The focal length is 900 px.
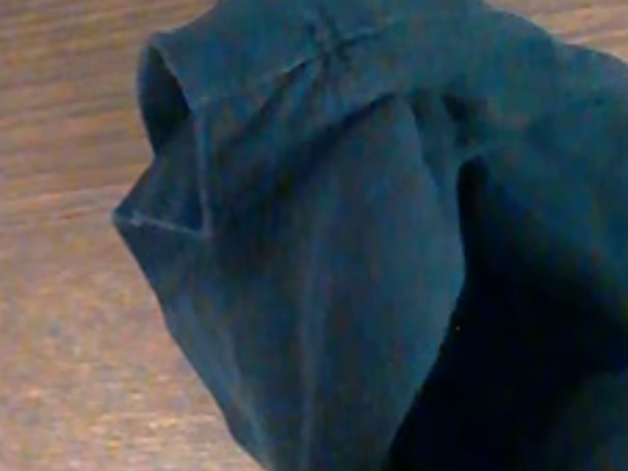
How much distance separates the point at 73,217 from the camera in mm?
242

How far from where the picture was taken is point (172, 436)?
0.235 meters

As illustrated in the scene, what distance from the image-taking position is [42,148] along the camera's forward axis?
24.4 cm

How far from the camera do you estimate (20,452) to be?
0.243 m

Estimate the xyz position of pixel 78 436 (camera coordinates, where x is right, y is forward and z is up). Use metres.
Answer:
(-0.062, 0.239, -0.053)

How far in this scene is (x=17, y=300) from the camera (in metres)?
0.244

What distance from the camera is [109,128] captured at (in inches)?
9.49

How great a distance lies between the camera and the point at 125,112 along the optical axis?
240 millimetres

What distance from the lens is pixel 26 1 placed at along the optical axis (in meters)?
0.247

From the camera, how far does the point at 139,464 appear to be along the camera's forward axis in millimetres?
236
